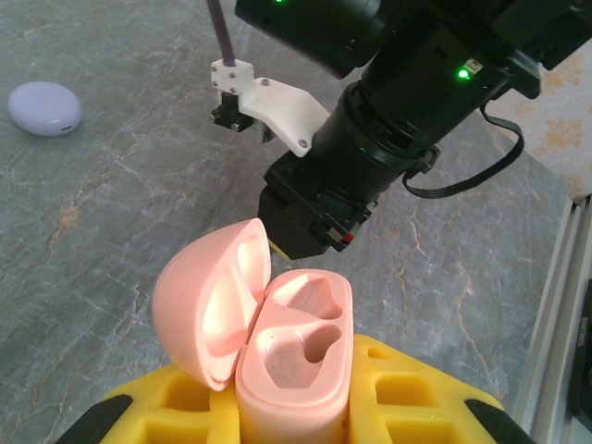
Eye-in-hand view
Input: How far are pixel column 73, row 391 and pixel column 540, row 55 from each other? I need it in centimetres. Return JSON.
Output: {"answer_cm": 28}
Input: I need to know: is pixel column 25, row 424 nearer the camera than pixel column 540, row 55 is? Return JSON.
Output: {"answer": false}
Input: What's the depth of pixel column 73, row 391 in this frame? I need it in centimetres. Return JSON.
Output: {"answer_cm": 21}
